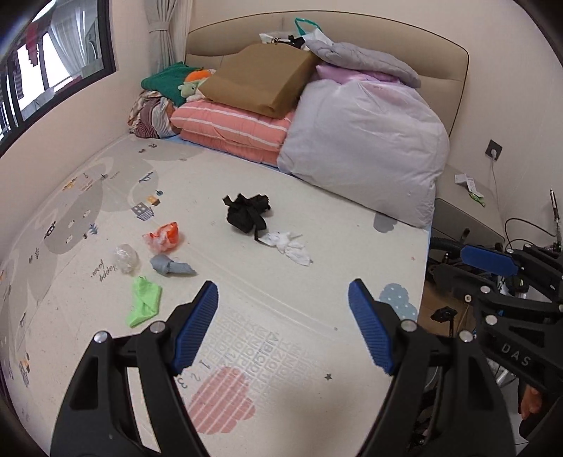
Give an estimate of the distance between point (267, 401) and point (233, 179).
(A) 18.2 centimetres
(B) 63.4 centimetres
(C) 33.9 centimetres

(B) 63.4 centimetres

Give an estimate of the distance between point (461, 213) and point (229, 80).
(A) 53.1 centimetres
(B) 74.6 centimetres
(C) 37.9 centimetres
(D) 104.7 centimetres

(D) 104.7 centimetres

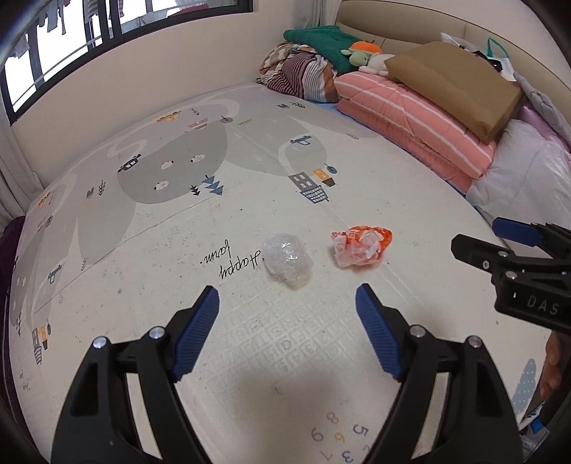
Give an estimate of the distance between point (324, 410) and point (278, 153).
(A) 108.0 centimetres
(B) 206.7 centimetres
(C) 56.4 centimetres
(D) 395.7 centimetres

(C) 56.4 centimetres

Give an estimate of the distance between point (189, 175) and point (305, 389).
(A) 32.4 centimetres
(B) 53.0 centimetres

(B) 53.0 centimetres

